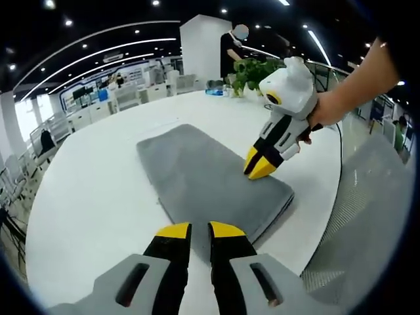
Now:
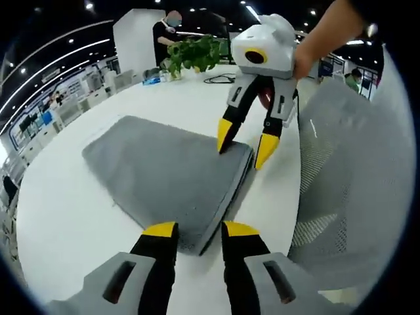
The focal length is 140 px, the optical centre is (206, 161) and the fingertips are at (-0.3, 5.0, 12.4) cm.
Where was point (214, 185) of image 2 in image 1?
[255, 211]
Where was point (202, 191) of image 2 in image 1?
[242, 213]
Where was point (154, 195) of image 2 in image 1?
[199, 208]
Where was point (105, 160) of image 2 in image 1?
[159, 161]
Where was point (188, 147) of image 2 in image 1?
[236, 170]
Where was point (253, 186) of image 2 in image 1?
[287, 222]
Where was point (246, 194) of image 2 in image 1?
[280, 227]
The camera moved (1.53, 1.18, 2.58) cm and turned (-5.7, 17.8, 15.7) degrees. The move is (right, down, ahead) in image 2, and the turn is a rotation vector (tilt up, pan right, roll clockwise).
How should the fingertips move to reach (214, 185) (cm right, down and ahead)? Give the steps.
In image 1: (255, 211)
Lens distortion: small
Without the rotation = (255, 211) rotated by (5.7, -17.8, -15.7) degrees = (218, 185)
Shift in x = 218 - 214 = 4 px, too small to triangulate
Depth by eye ≈ 17.7 cm
Right of the camera = (x - centre x) · depth / focal length = (214 - 206) · 17.7 / 140 = 1.0 cm
Down from the camera = (y - centre y) · depth / focal length = (185 - 161) · 17.7 / 140 = 3.0 cm
Offset = (right, down, depth) - fingertips = (1.0, 3.0, 17.7) - (-0.3, 5.0, 12.4) = (1.3, -2.0, 5.3) cm
Between the fingers? no
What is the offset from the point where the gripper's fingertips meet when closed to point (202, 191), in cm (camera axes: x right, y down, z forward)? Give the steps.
In image 1: (242, 213)
Lens distortion: small
Without the rotation = (242, 213) rotated by (5.7, -17.8, -15.7) degrees = (208, 191)
Shift in x = 208 - 202 = 6 px, too small to triangulate
Depth by eye ≈ 17.2 cm
Right of the camera ≈ -0.5 cm
Down from the camera ≈ 3.9 cm
Offset = (right, down, depth) - fingertips = (-0.5, 3.9, 17.2) - (-0.3, 5.0, 12.4) = (-0.2, -1.1, 4.8) cm
Between the fingers? no
